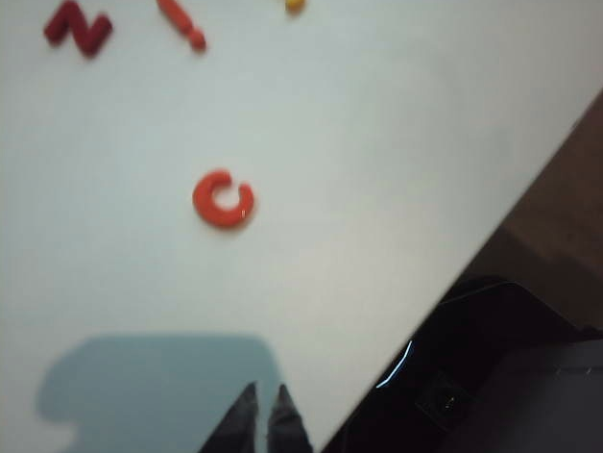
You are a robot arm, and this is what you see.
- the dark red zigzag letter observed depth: 19 cm
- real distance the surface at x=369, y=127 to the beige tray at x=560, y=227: Not in frame
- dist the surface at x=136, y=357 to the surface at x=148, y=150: 8 cm
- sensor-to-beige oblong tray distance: Not found
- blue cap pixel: No blue cap in view
